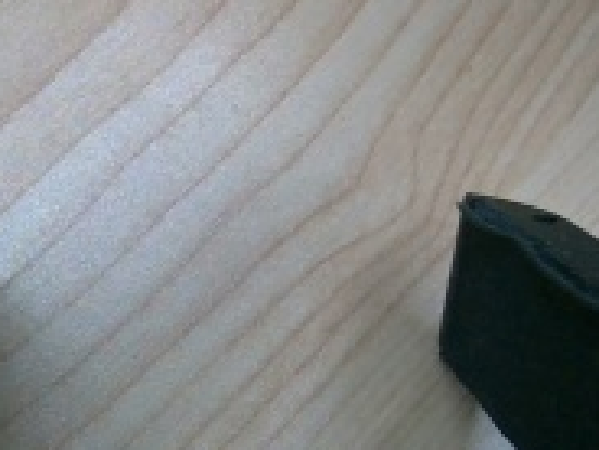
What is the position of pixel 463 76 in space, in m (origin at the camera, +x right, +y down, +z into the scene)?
(0.028, -0.026, 0.134)

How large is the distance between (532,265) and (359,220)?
1.58 inches

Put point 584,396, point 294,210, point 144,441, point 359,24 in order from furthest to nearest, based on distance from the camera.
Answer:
point 359,24
point 294,210
point 144,441
point 584,396

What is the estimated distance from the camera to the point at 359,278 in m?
0.112

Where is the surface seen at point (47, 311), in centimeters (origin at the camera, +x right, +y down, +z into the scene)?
(-3.7, 1.3, 9.9)

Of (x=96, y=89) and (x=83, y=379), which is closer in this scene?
(x=83, y=379)

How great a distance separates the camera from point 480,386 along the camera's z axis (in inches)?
3.60

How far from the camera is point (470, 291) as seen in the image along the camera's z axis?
0.090 meters

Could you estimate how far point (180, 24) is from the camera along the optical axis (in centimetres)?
12.9

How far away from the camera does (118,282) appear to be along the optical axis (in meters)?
0.104

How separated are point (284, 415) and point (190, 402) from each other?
1.3 cm

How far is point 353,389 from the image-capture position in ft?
0.339

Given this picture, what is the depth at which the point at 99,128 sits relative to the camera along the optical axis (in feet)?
0.380

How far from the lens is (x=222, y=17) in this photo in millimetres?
132

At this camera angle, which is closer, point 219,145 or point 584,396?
point 584,396

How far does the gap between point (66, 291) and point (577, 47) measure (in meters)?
0.102

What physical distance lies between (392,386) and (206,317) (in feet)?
0.093

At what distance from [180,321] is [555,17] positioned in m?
0.092

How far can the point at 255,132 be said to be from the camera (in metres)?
0.121

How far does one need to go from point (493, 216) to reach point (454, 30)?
0.062 metres

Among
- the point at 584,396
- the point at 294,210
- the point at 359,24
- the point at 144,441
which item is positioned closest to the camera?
the point at 584,396

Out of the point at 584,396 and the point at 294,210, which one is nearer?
the point at 584,396

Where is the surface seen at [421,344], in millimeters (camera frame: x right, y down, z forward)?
(17, 18, 109)
